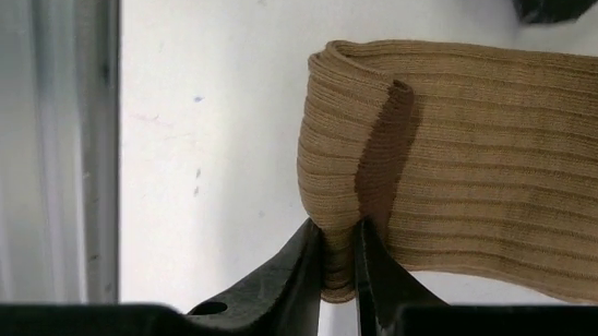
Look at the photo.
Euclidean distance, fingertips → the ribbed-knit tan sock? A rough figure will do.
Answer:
7 cm
